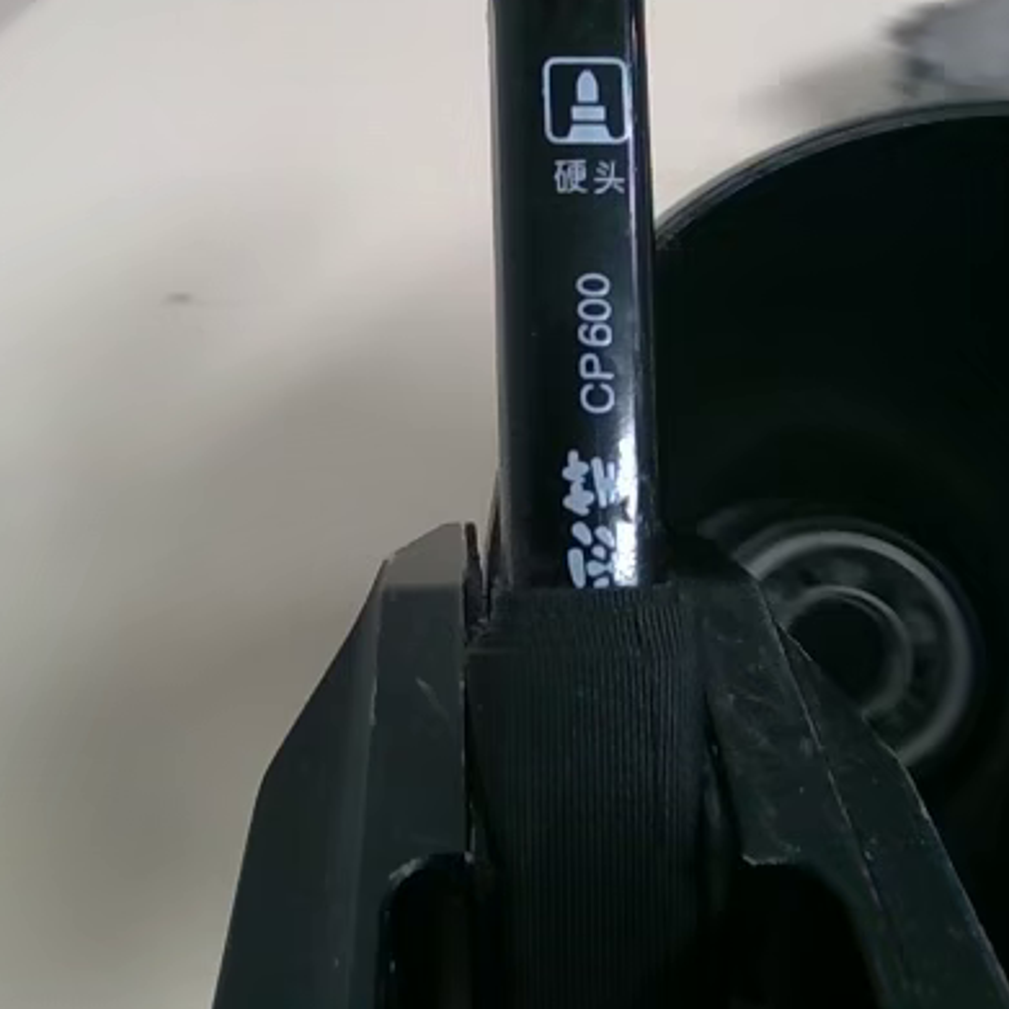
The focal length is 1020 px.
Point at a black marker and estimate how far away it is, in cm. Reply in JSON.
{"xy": [566, 3], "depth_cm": 7.9}
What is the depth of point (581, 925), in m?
0.06
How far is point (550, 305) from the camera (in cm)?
7.6
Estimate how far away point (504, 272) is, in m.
0.08
